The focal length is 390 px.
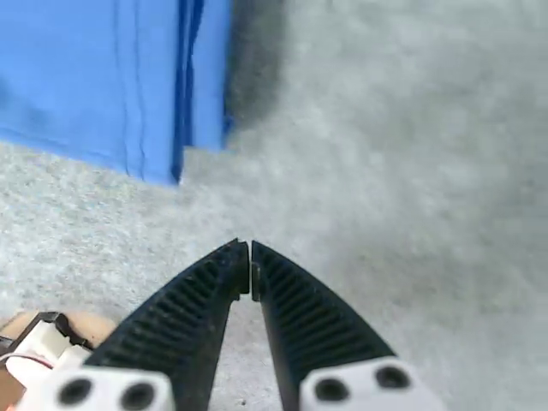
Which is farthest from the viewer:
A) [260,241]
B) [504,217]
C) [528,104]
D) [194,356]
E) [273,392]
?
[273,392]

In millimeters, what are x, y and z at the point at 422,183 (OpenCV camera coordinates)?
(61, -7, 156)

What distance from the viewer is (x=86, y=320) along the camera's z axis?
250mm

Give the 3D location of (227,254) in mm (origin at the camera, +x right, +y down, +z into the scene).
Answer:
(-14, 17, 125)

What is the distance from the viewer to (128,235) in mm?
200

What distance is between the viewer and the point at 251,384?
258 mm

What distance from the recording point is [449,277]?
18.0 centimetres

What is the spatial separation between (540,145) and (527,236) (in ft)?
0.138

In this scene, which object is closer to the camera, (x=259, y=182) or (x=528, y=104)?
(x=528, y=104)

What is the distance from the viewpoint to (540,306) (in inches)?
7.11

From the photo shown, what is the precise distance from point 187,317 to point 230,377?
0.184 meters

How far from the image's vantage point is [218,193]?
0.577 ft

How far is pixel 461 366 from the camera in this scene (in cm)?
21.3

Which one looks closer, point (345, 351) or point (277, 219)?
point (345, 351)

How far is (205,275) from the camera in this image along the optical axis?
0.369ft

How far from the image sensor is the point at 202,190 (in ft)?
0.578

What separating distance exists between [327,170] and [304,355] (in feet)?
0.289

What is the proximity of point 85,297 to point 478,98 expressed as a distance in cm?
23.0

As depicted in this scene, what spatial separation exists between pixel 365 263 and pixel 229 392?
15.3 centimetres

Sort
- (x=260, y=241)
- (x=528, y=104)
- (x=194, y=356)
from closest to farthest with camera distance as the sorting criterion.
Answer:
(x=194, y=356)
(x=528, y=104)
(x=260, y=241)

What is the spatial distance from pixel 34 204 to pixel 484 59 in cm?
20.8

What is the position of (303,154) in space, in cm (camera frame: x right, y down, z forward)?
(1.4, -1.9, 15.7)
